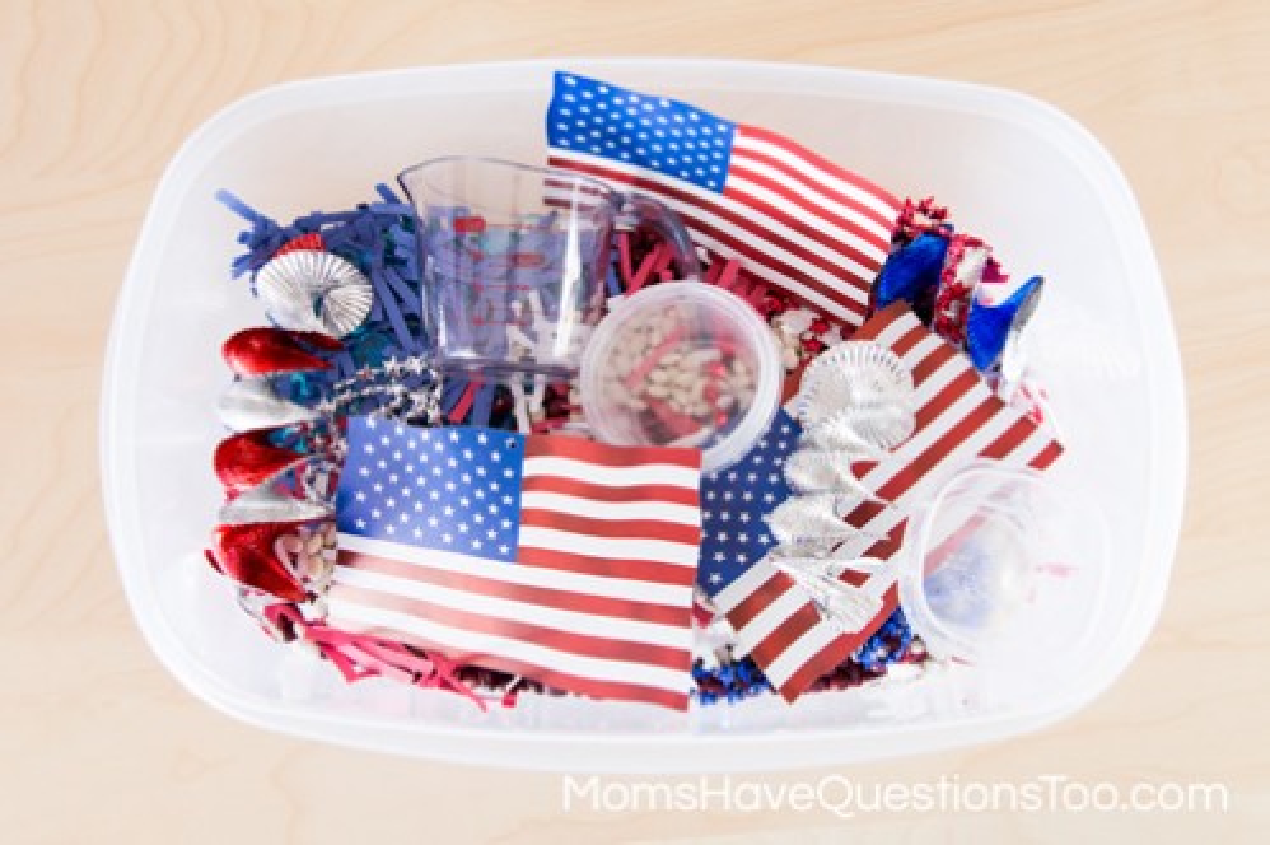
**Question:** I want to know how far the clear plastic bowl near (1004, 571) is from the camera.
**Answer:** 75 cm

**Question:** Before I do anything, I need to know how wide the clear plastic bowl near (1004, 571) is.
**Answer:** 8 cm

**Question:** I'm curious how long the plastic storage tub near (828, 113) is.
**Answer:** 43 cm

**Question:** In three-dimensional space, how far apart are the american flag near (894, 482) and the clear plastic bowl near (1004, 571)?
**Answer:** 5 cm

